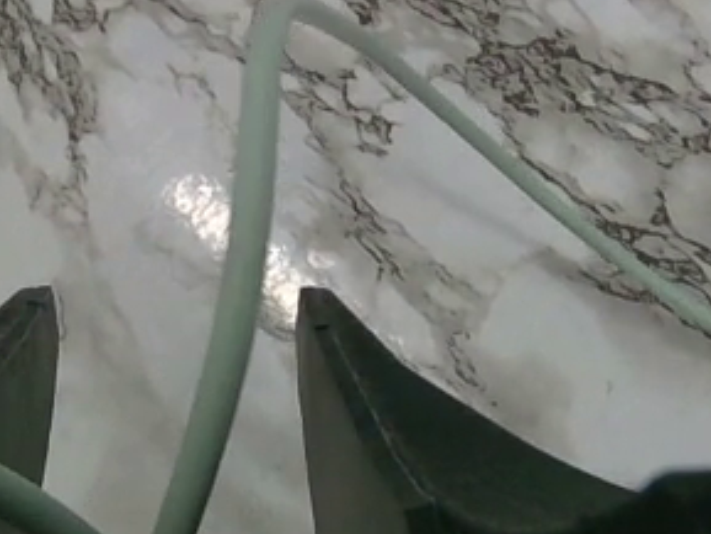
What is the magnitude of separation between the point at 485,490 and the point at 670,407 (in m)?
0.181

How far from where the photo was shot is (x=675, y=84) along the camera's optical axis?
0.267 metres

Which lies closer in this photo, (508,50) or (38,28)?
(508,50)

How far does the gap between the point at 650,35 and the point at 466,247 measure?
78 millimetres

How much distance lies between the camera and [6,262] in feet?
0.906

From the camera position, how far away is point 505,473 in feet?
0.268

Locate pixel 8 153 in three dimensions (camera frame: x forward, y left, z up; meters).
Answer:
(0.286, 0.107, 0.035)

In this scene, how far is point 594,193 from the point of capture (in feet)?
0.858

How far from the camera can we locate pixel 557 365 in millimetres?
251

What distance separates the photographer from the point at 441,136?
0.888 feet

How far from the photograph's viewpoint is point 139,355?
0.866ft

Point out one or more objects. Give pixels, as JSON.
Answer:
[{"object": "cable", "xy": [227, 330]}]

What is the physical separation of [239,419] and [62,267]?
0.069 m

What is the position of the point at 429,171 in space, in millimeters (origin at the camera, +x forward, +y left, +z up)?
(268, -20, 26)

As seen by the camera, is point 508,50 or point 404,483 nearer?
point 404,483

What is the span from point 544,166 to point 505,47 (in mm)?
37

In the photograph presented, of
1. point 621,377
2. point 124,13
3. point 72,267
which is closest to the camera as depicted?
point 621,377

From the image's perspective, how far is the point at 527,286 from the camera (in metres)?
0.257
